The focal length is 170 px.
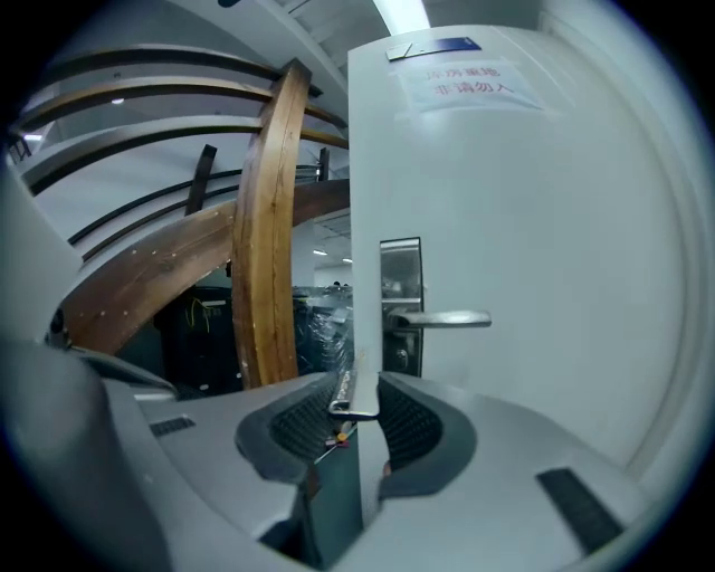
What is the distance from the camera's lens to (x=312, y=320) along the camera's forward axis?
3.007ft

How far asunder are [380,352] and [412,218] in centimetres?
23.3

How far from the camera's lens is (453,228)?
231 mm

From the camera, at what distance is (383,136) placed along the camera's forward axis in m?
0.271

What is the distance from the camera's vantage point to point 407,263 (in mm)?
259

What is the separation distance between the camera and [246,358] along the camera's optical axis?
0.444 metres

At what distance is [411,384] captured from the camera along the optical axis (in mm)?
83

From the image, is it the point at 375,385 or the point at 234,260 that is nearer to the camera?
the point at 375,385

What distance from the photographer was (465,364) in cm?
22.3

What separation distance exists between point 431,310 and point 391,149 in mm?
303

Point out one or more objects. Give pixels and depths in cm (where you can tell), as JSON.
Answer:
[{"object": "lock plate", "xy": [401, 298], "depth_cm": 26.3}, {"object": "key", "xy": [344, 389], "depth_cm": 9.9}, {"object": "paper notice", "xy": [476, 84]}]

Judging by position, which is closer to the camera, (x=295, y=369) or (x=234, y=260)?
(x=234, y=260)

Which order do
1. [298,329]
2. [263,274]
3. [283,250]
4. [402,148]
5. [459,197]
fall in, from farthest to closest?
[298,329] > [283,250] > [263,274] > [402,148] > [459,197]

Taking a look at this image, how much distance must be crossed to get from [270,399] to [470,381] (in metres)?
0.282

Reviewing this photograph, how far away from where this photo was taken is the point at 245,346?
44.3cm

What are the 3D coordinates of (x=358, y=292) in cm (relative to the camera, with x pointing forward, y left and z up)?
(30.3, 0.2, -0.9)

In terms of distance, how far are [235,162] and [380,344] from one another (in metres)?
2.328

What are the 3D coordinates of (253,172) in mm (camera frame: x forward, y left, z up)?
(429, 339, 369)
